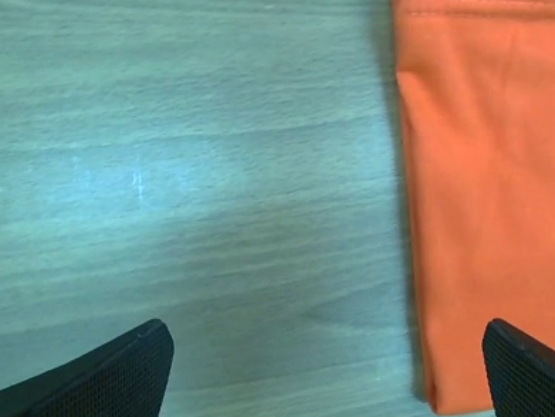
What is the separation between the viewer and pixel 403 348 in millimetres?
239

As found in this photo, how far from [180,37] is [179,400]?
0.483 ft

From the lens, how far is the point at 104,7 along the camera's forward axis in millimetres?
231

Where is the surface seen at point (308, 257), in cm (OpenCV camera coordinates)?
(1.4, 2.1, 23.6)

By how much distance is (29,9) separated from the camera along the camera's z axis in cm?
22.9

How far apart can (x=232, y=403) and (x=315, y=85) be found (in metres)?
0.138

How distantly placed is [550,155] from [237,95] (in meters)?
0.139

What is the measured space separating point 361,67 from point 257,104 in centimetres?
4.7

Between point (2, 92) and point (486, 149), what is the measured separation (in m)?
0.194

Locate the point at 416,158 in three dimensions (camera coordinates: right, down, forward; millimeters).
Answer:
(59, -21, 232)

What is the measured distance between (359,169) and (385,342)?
7.7 cm

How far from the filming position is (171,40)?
233 millimetres

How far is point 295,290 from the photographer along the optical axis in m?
0.236

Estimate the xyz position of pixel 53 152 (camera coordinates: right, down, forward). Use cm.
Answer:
(-8.6, -2.1, 22.9)

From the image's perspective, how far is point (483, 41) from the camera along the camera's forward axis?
234 mm

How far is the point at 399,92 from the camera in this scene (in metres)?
0.236

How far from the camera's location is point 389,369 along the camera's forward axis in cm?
23.9

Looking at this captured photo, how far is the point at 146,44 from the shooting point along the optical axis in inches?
9.13
